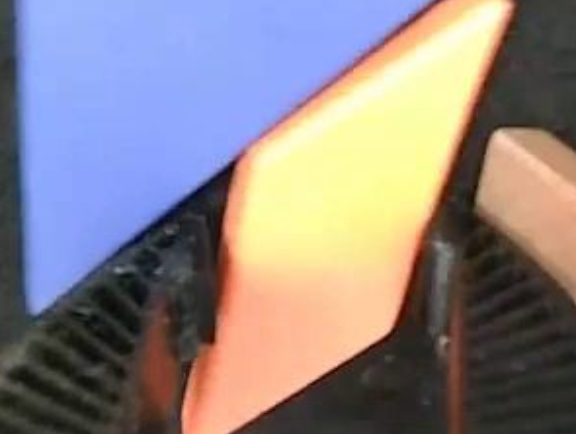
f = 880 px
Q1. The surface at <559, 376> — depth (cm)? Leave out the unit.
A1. 9.8

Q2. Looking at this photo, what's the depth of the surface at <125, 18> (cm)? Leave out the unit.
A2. 10.1

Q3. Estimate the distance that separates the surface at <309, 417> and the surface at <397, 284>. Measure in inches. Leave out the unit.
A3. 1.2

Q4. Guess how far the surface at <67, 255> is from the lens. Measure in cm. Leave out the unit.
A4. 11.7

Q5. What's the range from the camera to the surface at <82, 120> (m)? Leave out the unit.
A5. 0.107

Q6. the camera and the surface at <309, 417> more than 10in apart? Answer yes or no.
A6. No.

